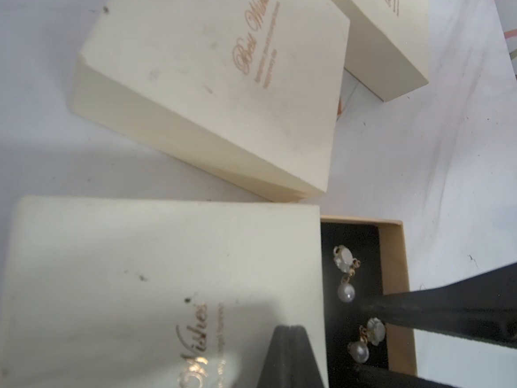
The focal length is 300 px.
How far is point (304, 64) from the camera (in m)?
0.127
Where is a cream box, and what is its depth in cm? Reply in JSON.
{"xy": [209, 71], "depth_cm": 9.8}
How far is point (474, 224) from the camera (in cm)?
29.8
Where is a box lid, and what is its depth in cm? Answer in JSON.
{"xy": [150, 292], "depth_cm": 7.3}
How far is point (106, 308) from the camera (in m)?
0.068
